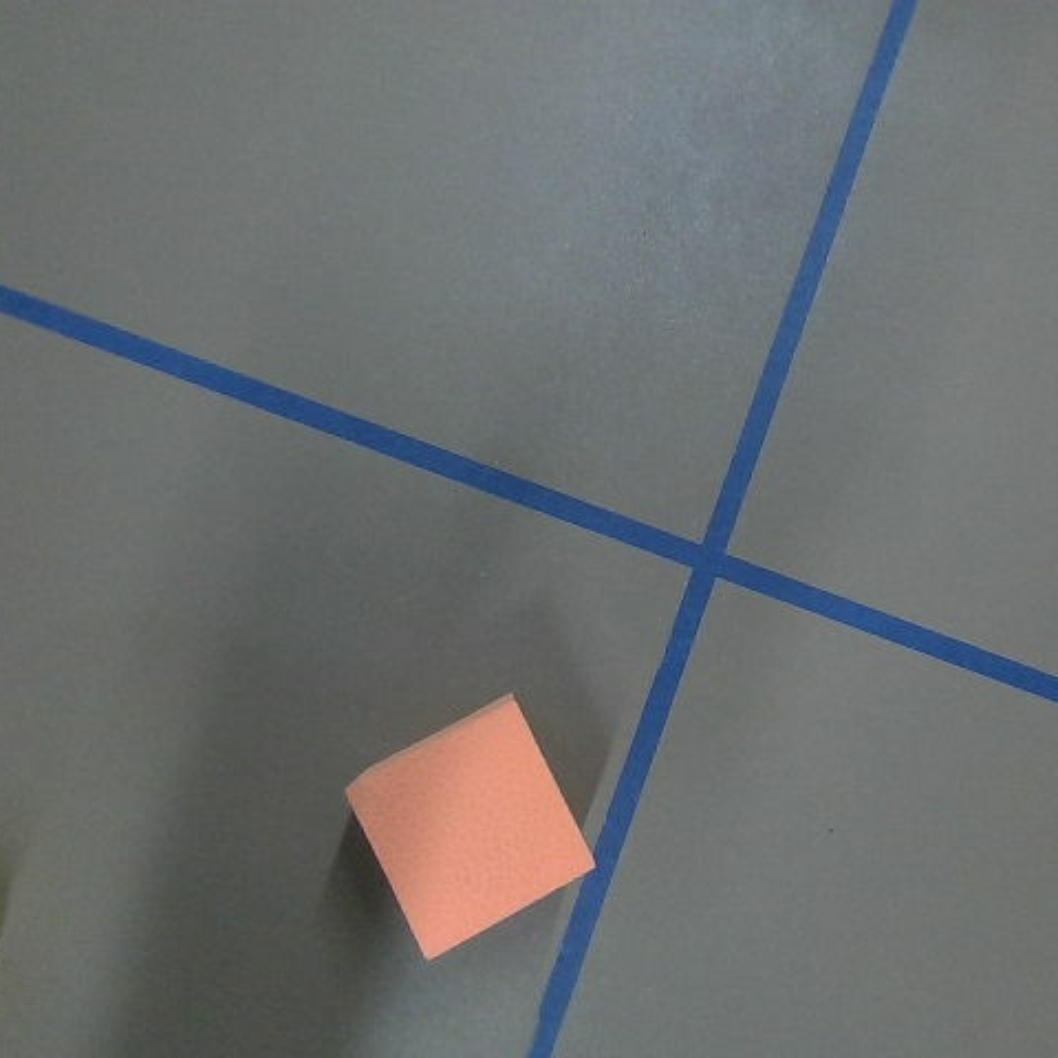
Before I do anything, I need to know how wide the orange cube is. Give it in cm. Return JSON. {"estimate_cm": 5.9}
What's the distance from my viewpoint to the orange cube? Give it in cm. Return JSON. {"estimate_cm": 32.6}
